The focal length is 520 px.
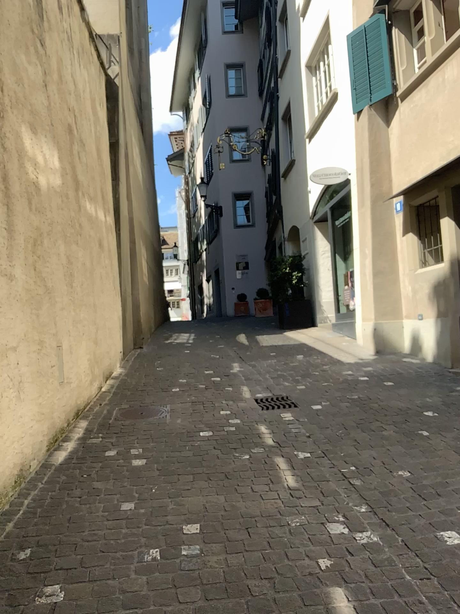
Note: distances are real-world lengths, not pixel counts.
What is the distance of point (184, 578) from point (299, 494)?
3.33 feet

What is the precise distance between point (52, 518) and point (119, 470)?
2.24ft

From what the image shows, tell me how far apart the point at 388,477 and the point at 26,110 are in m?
3.69

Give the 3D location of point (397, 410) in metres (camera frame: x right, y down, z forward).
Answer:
(1.47, 0.92, 4.54)

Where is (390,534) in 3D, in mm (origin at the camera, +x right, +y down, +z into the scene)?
(795, 1142, 2566)

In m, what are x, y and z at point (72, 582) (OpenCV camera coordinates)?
(-0.68, 1.18, 2.19)

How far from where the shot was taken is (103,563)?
2328mm

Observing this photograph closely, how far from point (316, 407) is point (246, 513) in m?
2.14

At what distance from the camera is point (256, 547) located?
8.03ft

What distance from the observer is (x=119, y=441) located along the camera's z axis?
3.96 metres

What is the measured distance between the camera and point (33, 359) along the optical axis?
3.58 metres

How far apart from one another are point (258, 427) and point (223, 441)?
46cm

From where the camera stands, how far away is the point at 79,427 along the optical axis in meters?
4.28

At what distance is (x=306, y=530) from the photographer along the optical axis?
8.56 feet

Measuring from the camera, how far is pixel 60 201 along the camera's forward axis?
4691mm

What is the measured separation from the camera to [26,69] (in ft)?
13.5

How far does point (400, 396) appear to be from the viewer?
497 centimetres
